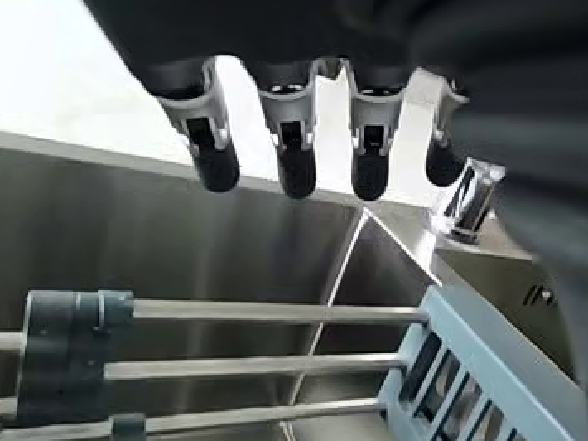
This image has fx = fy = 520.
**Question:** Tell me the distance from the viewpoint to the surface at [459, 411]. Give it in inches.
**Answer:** about 8.8 inches

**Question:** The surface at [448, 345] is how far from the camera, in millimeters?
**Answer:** about 238 millimeters

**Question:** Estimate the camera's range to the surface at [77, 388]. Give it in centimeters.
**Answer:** about 19.4 centimeters

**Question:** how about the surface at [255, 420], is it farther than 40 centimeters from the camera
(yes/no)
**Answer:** no

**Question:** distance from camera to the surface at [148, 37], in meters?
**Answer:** about 0.089 meters

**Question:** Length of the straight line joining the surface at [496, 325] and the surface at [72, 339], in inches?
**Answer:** about 6.9 inches

